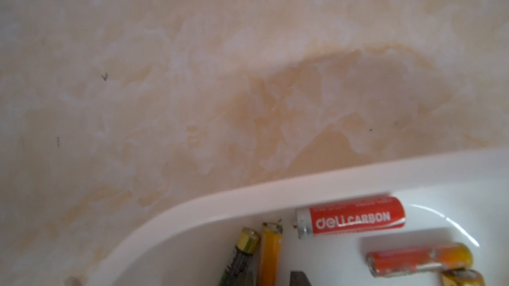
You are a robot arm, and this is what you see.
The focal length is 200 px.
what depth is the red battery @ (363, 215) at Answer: Approximately 9.3 centimetres.
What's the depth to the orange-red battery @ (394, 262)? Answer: Approximately 9.4 centimetres.
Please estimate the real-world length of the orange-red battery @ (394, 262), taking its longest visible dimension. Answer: Approximately 4.6 centimetres.
